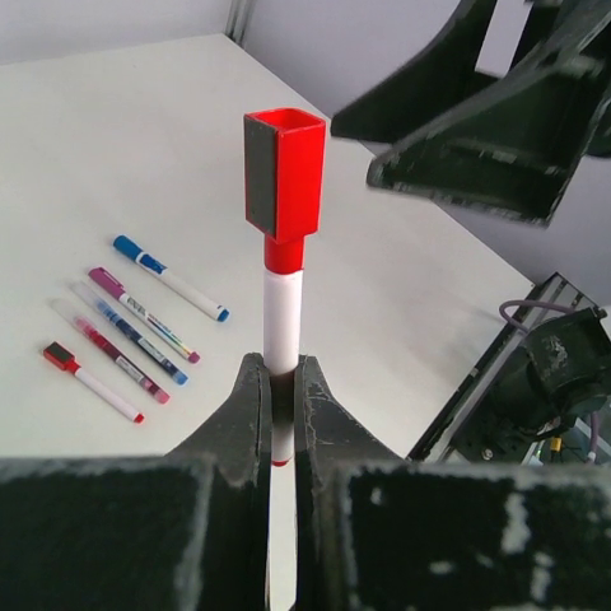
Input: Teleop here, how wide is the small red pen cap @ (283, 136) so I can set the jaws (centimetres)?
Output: Best guess: 1.5 cm.
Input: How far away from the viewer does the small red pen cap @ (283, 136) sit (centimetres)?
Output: I'd estimate 8.6 cm.
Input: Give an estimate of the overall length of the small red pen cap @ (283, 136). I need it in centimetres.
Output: Approximately 3.3 cm.
